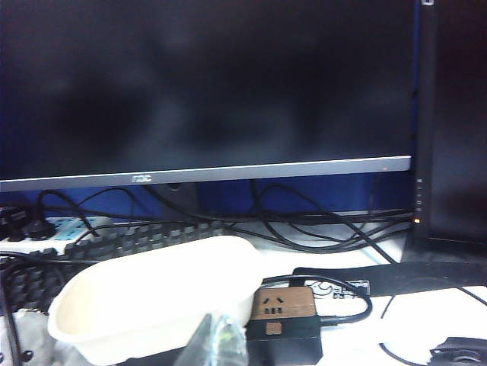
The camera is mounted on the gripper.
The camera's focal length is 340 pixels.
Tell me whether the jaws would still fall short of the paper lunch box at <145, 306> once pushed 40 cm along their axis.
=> nope
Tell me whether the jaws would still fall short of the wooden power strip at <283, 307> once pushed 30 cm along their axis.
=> nope
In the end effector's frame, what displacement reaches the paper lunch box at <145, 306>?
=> Using the gripper's own axes, the move from the fingertips to the paper lunch box at <145, 306> is 4.0 in to the left, 8.6 in down and 7.0 in forward.
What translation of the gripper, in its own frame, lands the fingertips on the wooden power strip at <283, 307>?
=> Shift 1.6 in to the right, 7.9 in down and 6.5 in forward.
